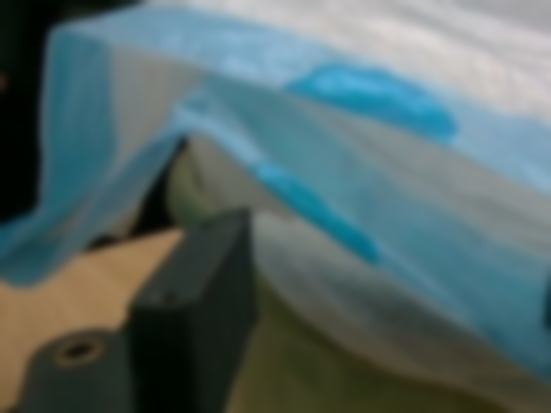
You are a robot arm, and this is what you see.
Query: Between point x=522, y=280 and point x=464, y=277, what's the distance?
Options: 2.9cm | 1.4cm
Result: 1.4cm
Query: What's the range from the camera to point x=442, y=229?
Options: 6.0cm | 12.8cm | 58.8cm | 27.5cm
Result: 12.8cm
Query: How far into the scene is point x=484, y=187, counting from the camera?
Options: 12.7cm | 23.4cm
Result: 12.7cm
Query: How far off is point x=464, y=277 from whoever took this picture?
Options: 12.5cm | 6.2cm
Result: 12.5cm
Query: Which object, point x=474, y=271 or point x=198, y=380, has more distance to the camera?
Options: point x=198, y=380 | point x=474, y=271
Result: point x=474, y=271
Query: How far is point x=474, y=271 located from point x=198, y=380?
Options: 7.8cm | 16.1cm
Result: 7.8cm
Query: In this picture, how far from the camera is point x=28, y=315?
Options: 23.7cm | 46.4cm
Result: 46.4cm
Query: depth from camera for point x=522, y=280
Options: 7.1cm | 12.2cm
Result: 12.2cm
